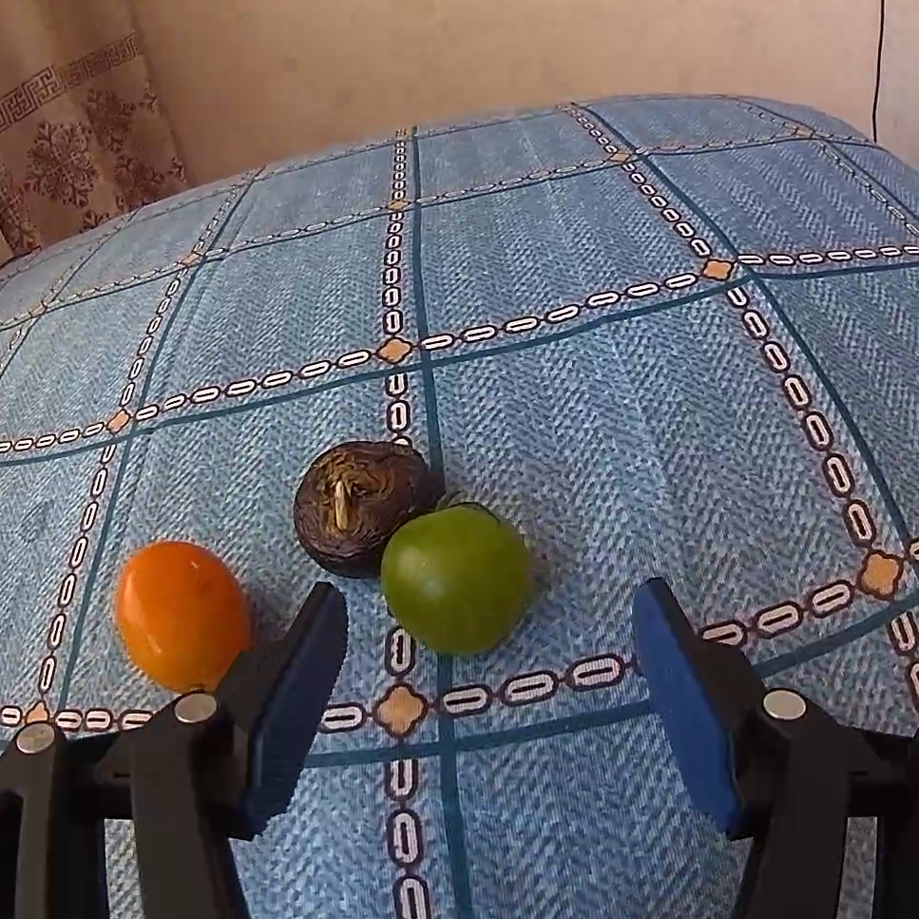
1. If this photo were turned upside down, would the dark wrinkled fruit seen at column 360, row 488 show up to the right or left of the orange fruit seen at column 181, row 609?
left
2. Suppose someone rolled the dark wrinkled fruit seen at column 360, row 488 directly at the orange fruit seen at column 181, row 609. Would it head toward the left or right of the photo?
left
